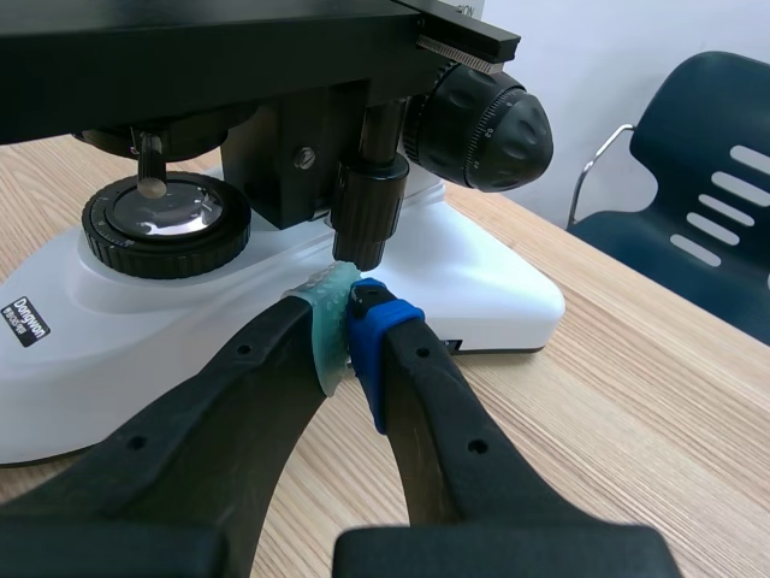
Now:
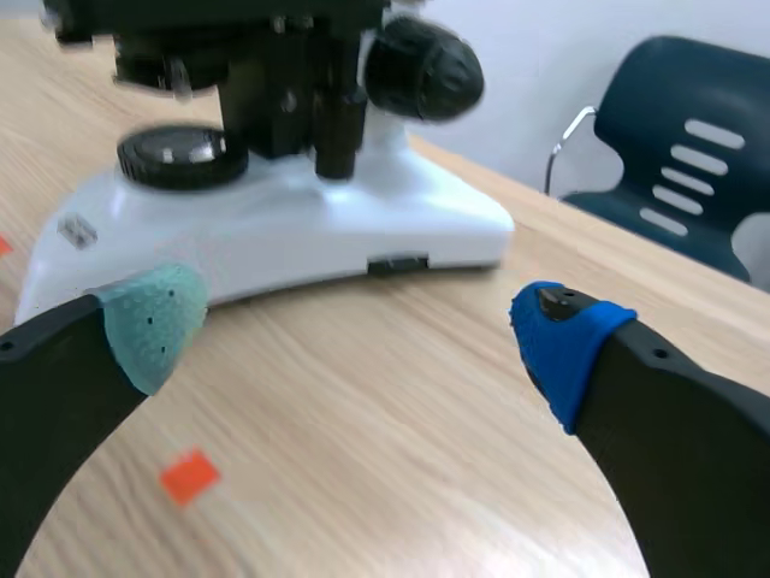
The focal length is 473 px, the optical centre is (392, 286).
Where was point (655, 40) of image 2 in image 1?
[710, 56]
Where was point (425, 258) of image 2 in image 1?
[457, 342]
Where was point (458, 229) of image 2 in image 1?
[501, 312]
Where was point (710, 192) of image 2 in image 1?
[750, 222]
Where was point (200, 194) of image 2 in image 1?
[185, 281]
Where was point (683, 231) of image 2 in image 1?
[716, 262]
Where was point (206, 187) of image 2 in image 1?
[193, 272]
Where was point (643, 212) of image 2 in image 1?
[673, 238]
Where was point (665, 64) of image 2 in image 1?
[716, 83]
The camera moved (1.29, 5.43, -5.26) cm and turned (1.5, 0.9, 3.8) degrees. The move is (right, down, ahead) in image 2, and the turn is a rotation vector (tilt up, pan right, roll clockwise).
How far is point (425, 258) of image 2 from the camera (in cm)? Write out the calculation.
In image 1: (457, 342)
Lens distortion: small
Corrected for the turn = (457, 342) rotated by (-1.5, -0.9, -3.8) degrees = (454, 350)
Parallax in y = 350 − 258 = 92 px
Pixels from centre = 350 − 286 = 64 px
Depth = (focal length × move down − pixels from centre × move ahead) / parallax = (473 × 5.43 − 64 × (-5.26)) / 92 = (2568.39 − (-336.64)) / 92 = 2905.03 / 92 = 31.6 cm
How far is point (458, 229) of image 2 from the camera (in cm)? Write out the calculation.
In image 1: (501, 312)
Lens distortion: small
Corrected for the turn = (501, 312) rotated by (-1.5, -0.9, -3.8) degrees = (495, 317)
Parallax in y = 317 − 229 = 88 px
Pixels from centre = 317 − 286 = 31 px
Depth = (focal length × move down − pixels from centre × move ahead) / parallax = (473 × 5.43 − 31 × (-5.26)) / 88 = (2568.39 − (-163.06)) / 88 = 2731.45 / 88 = 31.0 cm
